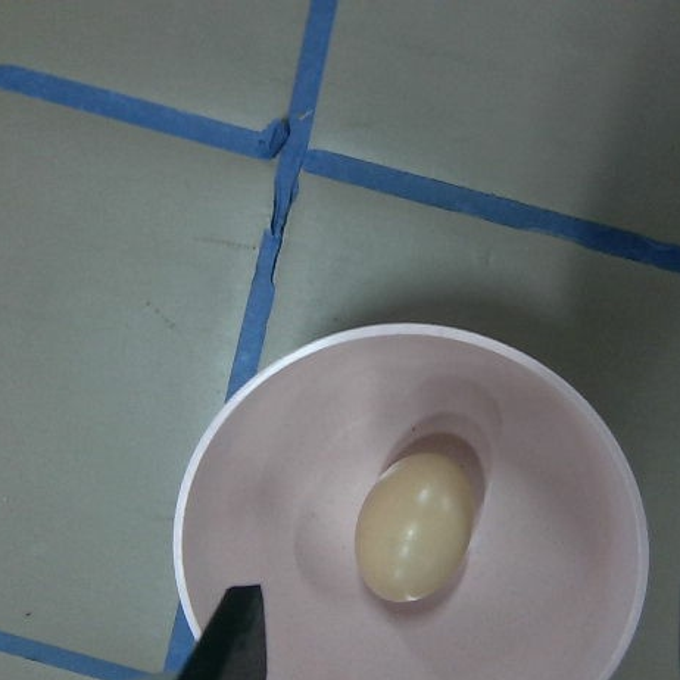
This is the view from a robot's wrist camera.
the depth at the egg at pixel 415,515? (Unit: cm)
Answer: 24.6 cm
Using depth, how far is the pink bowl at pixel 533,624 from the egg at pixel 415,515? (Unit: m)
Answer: 0.060 m
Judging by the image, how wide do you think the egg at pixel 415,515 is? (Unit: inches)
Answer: 1.6 in
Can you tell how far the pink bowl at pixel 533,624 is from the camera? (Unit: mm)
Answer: 251 mm
